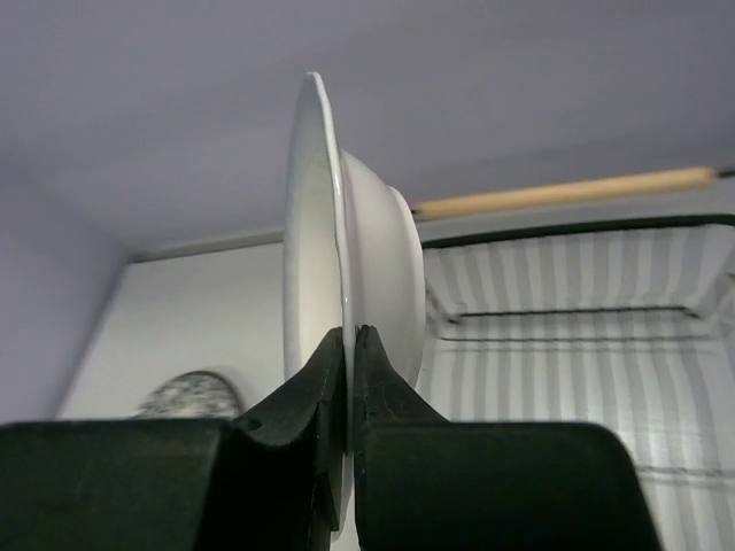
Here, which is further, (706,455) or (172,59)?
(172,59)

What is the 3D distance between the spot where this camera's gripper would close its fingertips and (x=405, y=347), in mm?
47

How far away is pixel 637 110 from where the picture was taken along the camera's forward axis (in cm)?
54.3

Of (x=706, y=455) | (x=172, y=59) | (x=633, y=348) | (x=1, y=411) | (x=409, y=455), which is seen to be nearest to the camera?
(x=409, y=455)

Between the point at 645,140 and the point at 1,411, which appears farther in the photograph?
the point at 1,411

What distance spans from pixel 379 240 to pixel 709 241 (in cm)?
53.2

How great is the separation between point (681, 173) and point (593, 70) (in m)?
0.199

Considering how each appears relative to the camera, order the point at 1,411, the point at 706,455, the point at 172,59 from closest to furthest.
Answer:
the point at 706,455 < the point at 172,59 < the point at 1,411

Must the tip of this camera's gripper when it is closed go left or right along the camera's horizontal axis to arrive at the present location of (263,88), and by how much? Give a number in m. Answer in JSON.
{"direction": "left", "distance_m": 0.132}

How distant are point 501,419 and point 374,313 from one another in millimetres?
398

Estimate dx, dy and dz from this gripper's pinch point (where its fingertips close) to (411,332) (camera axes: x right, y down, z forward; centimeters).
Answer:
(2.3, 0.4, 4.5)

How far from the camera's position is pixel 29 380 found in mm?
744

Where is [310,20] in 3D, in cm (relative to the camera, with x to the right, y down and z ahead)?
(-6.6, -28.7, 49.9)

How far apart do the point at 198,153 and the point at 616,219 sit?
582mm

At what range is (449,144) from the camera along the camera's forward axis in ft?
2.050

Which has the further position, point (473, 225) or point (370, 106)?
point (370, 106)

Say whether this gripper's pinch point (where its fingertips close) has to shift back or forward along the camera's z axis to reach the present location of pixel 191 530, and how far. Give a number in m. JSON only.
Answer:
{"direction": "back", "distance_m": 0.118}

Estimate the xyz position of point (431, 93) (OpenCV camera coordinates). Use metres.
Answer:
(0.077, -0.231, 0.563)

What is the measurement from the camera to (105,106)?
0.636 meters

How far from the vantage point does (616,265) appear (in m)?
0.553

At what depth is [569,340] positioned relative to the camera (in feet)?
1.720

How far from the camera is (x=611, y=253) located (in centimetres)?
56.4

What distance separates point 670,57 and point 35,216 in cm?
95.6

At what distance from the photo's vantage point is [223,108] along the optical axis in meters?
0.617

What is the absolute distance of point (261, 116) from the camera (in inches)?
24.47

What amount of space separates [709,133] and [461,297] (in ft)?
1.198

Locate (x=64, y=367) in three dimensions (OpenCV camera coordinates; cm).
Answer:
(-54.3, 15.9, 80.0)
